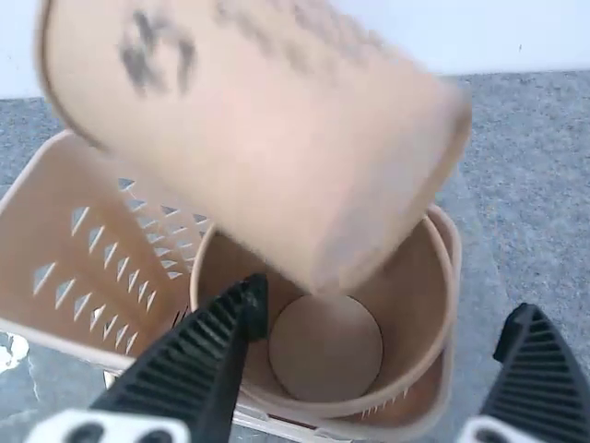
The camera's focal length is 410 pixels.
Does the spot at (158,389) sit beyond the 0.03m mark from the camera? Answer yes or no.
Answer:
yes
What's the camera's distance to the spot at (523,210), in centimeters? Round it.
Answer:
Depth: 34cm.
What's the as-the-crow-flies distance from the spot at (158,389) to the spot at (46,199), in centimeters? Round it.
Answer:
roughly 11cm
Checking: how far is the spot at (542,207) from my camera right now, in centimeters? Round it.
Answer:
It's roughly 34cm from the lens.
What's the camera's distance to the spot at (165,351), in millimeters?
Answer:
About 93mm from the camera.
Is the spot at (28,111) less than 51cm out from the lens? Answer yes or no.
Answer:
yes
